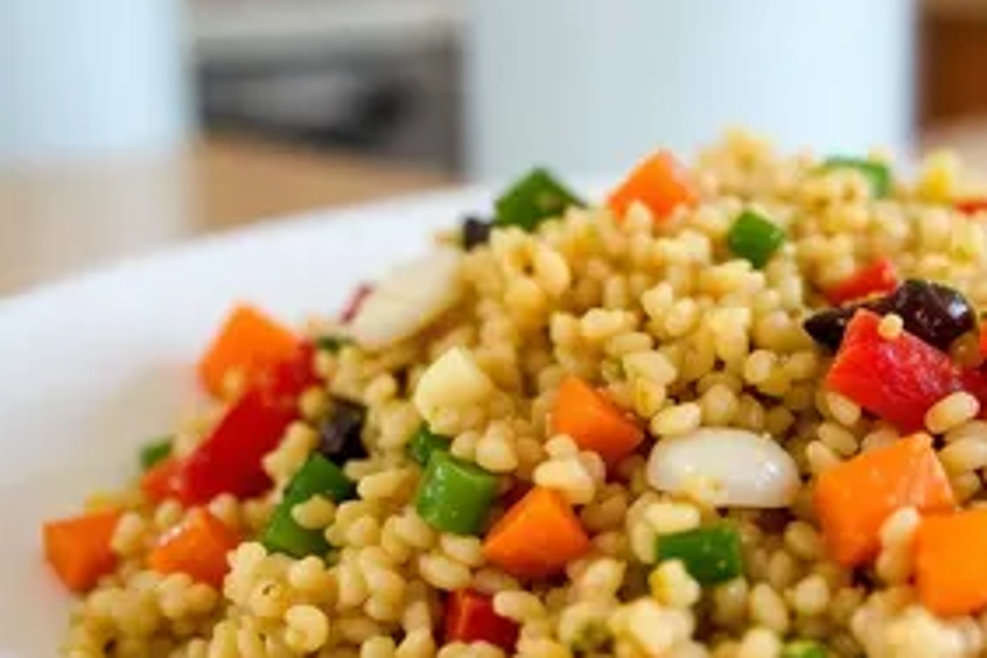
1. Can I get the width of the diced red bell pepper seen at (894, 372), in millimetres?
About 13 millimetres.
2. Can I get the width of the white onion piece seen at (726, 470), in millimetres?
About 10 millimetres.
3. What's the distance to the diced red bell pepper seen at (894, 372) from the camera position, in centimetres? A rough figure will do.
About 46 centimetres.
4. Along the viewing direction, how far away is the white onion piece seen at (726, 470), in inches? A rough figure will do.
About 18 inches.
